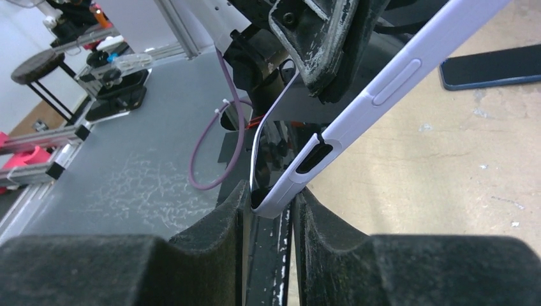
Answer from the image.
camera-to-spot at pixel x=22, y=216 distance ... 0.53 m
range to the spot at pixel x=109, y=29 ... 1.26 m
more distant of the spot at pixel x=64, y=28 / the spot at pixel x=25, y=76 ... the spot at pixel x=25, y=76
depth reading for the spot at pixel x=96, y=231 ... 0.44 m
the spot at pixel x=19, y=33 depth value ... 2.26 m
